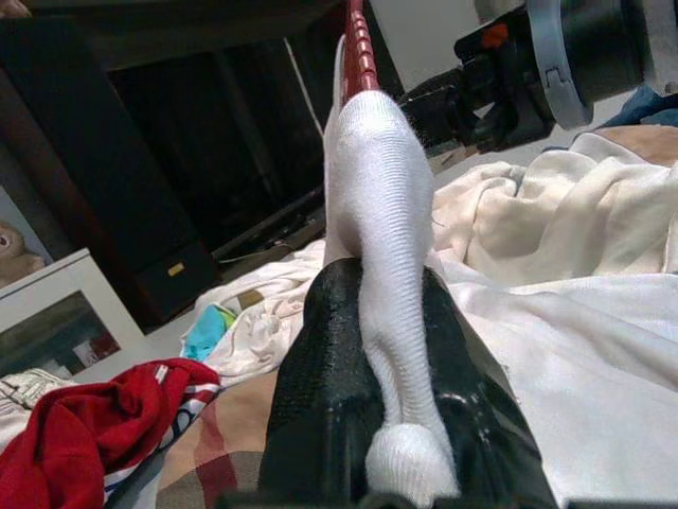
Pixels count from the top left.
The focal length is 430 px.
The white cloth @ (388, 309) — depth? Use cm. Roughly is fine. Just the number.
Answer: 6
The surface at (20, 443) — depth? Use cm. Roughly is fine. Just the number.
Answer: 28
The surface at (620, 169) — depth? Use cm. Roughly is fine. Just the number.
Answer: 30
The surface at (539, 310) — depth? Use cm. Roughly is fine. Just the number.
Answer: 23
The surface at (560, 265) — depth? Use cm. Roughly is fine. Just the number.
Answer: 29
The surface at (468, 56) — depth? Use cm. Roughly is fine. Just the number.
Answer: 21
